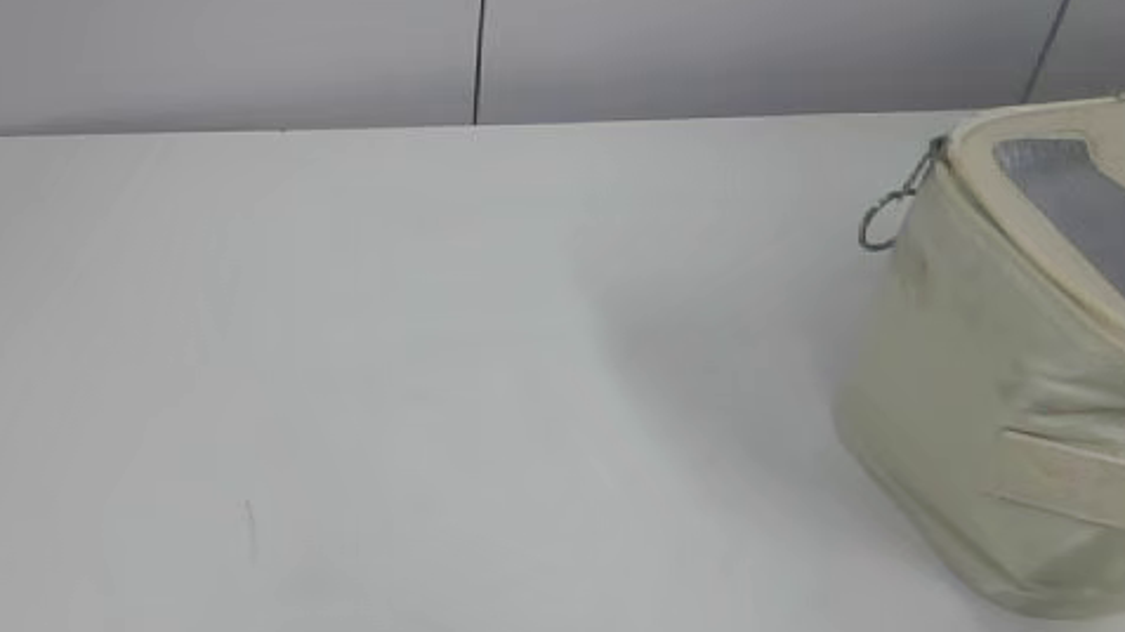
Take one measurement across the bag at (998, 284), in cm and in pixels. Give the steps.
True size ≈ 18.6 cm
Opposite edges: (998, 112), (998, 602)
Size in the image = 602 - 112 = 490 px
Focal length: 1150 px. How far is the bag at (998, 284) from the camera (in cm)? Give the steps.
Depth = focal length * true size / size in the image = 1150 * 18.6 / 490 = 43.7 cm
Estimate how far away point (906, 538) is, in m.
0.485
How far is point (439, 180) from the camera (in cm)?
66.7
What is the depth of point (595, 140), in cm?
70.3
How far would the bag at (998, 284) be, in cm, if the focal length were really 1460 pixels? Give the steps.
Depth = focal length * true size / size in the image = 1460 * 18.6 / 490 = 55.4 cm
